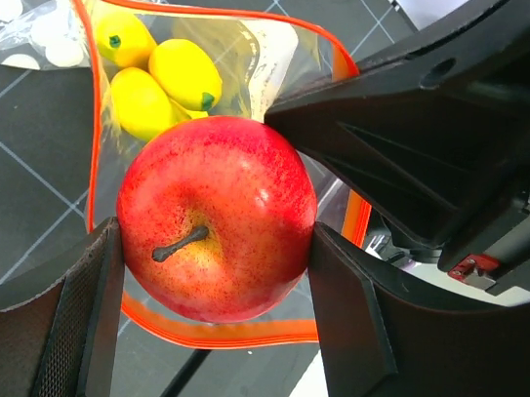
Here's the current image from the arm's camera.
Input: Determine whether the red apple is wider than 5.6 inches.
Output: No.
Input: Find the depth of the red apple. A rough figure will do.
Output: 5 inches.
